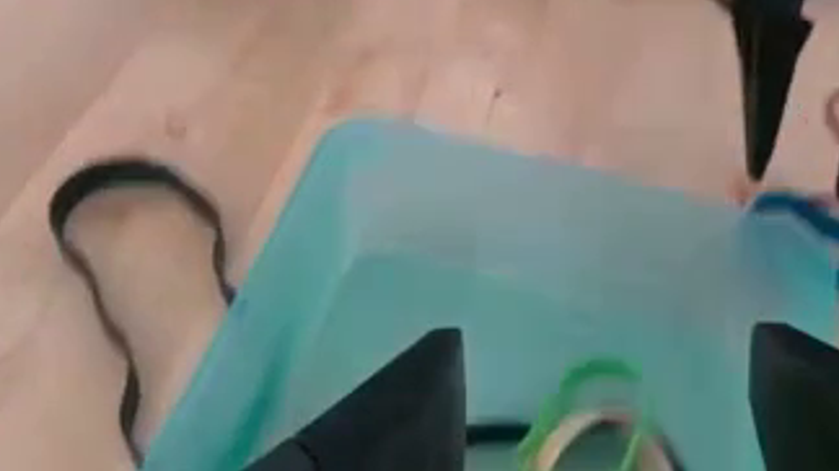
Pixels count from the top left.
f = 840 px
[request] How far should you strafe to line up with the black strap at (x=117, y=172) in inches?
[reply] left by 7.1
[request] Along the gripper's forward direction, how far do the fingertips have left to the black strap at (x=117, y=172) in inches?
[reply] 9.3
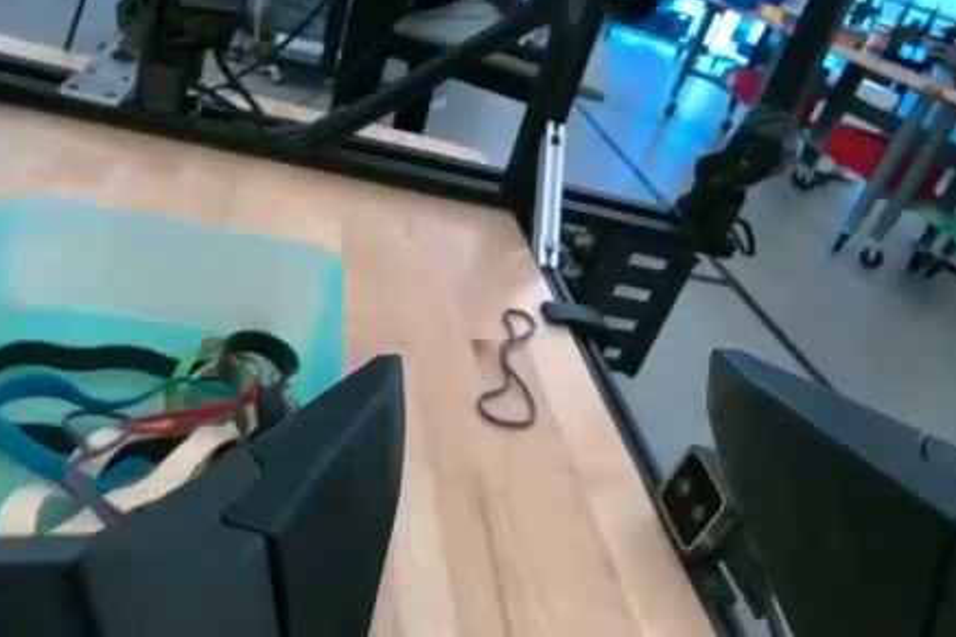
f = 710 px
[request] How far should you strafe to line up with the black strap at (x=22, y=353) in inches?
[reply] left by 9.7
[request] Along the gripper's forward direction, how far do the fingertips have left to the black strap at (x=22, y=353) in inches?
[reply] 8.7
